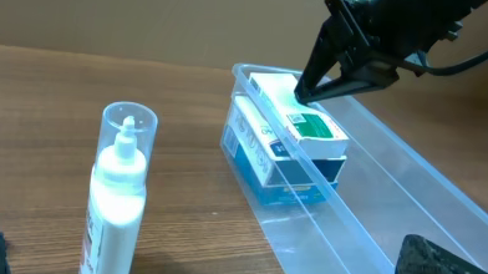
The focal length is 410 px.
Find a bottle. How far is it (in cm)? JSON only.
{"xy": [115, 217], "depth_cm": 21.4}
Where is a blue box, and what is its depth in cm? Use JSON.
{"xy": [269, 157], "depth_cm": 35.9}
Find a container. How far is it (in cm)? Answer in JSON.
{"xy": [417, 223], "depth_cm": 35.6}
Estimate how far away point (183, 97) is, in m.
0.560
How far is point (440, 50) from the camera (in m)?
0.814
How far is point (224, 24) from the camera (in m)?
0.642
